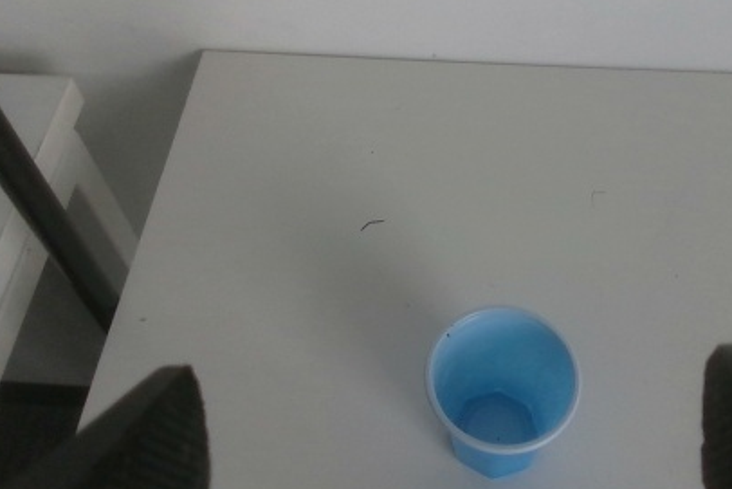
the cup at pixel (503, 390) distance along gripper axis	289 mm
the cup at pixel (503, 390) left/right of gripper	right
